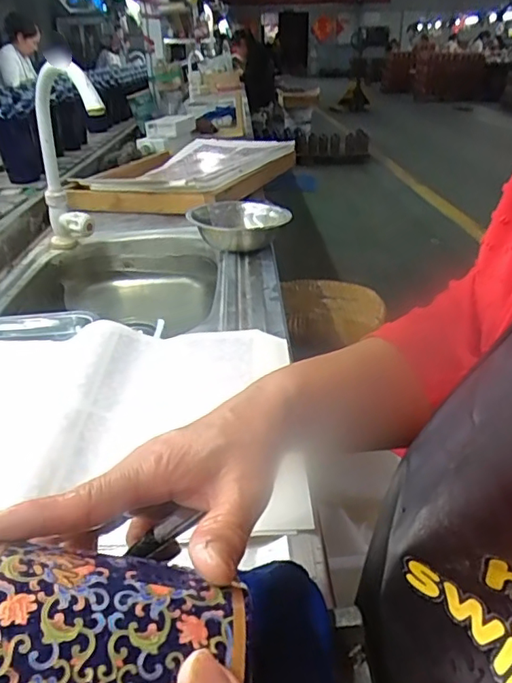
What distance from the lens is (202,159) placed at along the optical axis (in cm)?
145.7

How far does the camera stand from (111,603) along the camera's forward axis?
19.1cm

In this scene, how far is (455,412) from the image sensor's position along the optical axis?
0.258 meters

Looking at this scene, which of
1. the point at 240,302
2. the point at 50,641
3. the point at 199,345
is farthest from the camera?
the point at 240,302

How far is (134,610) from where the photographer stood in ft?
0.628

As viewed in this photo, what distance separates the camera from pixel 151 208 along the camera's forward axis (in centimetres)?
111.8

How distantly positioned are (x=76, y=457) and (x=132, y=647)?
0.872 ft

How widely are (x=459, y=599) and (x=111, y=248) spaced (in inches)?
35.27

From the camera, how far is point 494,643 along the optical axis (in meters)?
0.205

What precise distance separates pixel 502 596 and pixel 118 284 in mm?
809

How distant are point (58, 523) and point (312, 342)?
2.995 ft

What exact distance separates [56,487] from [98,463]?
45 millimetres

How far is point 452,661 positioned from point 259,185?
110.2 cm

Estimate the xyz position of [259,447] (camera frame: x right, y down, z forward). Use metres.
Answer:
(0.001, 0.051, 0.265)

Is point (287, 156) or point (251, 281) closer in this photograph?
point (251, 281)

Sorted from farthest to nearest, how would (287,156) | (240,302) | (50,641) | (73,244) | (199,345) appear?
(287,156), (73,244), (240,302), (199,345), (50,641)

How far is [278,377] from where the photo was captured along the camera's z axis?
319mm

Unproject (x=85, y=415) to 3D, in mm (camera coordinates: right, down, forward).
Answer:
(-144, 63, 463)

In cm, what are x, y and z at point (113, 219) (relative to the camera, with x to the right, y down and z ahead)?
(-27.9, -23.8, 106.7)

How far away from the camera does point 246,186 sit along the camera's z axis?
1166 millimetres

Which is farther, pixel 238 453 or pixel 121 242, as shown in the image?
pixel 121 242

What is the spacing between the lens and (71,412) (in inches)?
17.94

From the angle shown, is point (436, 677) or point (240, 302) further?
point (240, 302)
